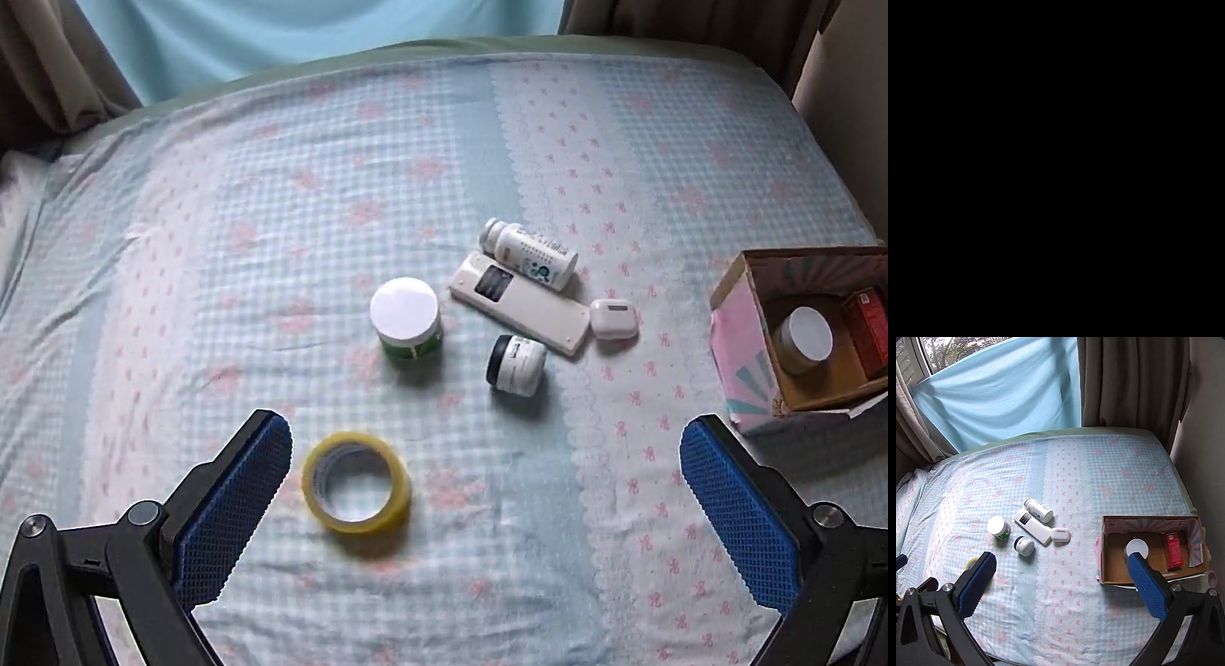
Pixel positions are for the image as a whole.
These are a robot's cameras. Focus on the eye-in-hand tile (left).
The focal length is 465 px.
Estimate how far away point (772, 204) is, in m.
0.581
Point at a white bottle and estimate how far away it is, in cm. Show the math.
Pixel: (530, 253)
Endpoints: (482, 232), (572, 275)
Size in the image = sqrt((572 - 482)^2 + (275 - 232)^2) = 100 px
True size: about 11.2 cm
Depth = focal length * true size / size in the image = 465 * 11.2 / 100 = 52.1 cm
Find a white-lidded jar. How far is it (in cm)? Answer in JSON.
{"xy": [808, 336], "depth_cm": 43.0}
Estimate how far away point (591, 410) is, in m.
0.452
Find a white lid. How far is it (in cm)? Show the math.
Pixel: (407, 321)
Endpoints: (369, 311), (438, 311)
Size in the image = 438 - 369 = 69 px
True size: about 6.9 cm
Depth = focal length * true size / size in the image = 465 * 6.9 / 69 = 46.5 cm
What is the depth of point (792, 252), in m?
0.426
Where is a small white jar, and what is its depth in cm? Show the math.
Pixel: (516, 362)
Endpoints: (509, 394), (523, 338)
Size in the image = sqrt((523 - 509)^2 + (394 - 338)^2) = 58 px
True size: about 5.6 cm
Depth = focal length * true size / size in the image = 465 * 5.6 / 58 = 44.9 cm
